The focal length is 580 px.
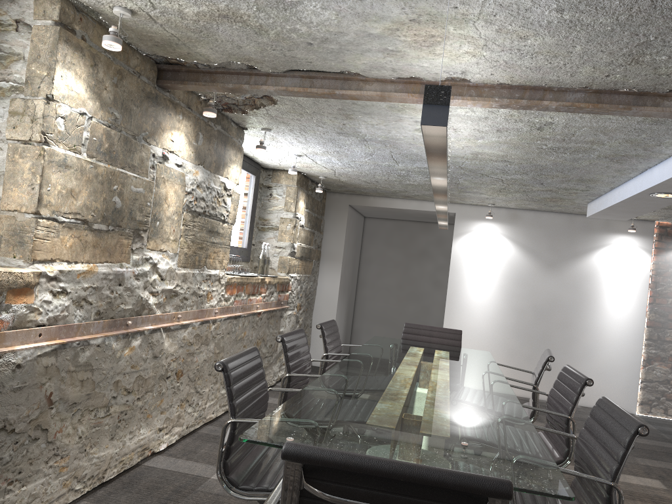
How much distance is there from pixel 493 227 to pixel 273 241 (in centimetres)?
265

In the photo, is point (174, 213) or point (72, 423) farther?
point (174, 213)

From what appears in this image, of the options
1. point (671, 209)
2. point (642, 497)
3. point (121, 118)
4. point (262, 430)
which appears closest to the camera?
point (262, 430)

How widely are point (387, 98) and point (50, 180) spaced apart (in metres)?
1.54

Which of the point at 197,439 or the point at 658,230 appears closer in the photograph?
the point at 197,439

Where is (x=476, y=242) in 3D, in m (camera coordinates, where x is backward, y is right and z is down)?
(-6.84, 1.65, -0.11)

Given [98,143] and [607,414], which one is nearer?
[607,414]

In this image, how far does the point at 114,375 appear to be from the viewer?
114 inches

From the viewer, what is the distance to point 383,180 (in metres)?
5.86

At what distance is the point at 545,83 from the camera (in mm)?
2615

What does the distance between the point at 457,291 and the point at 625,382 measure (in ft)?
6.80

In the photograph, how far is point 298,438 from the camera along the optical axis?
1699mm

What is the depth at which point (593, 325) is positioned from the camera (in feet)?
21.5

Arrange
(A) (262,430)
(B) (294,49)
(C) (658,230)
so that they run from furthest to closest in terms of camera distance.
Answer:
(C) (658,230) > (B) (294,49) > (A) (262,430)

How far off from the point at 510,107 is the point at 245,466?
196 cm

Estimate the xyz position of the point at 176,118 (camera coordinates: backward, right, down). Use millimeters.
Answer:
(-3240, -890, -743)

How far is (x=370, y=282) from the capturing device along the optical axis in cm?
843

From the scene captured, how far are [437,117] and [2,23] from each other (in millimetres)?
1840

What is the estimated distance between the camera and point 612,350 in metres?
6.50

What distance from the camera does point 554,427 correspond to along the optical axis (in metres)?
3.00

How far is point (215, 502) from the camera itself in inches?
113

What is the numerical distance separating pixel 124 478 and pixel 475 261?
480 cm

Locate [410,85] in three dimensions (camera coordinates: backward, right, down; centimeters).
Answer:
(-280, 36, -80)
